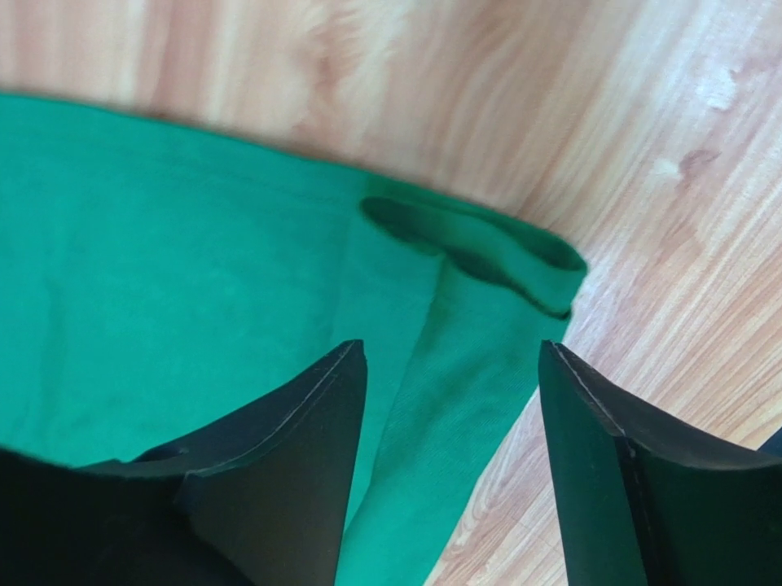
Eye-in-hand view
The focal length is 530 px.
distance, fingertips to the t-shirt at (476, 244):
4.7cm
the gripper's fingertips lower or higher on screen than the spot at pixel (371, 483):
higher
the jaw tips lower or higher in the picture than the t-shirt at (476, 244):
lower
